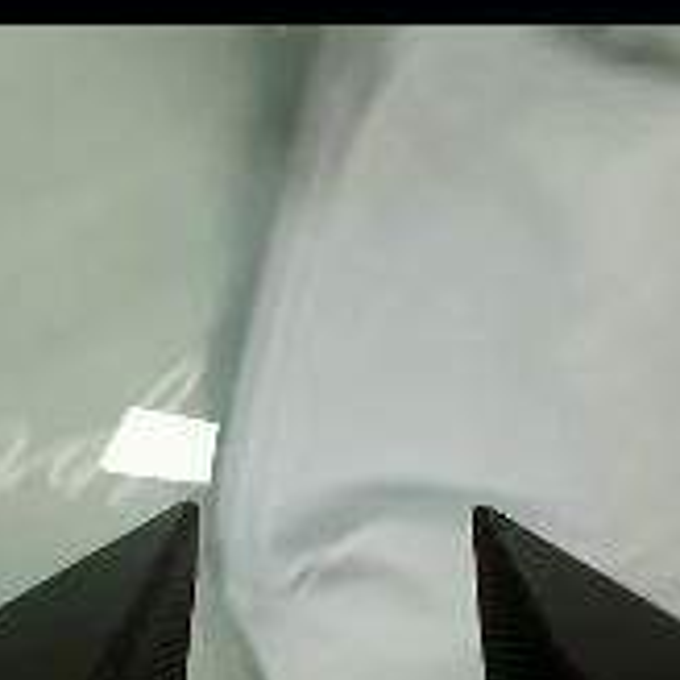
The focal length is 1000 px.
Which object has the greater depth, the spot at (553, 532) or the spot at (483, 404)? spot at (553, 532)
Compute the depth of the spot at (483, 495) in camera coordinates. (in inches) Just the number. 12.3
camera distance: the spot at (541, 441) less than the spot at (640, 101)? No.
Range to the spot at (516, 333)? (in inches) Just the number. 10.9
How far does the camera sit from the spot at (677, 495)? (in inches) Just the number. 14.3
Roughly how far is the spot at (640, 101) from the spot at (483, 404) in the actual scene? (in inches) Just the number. 3.6
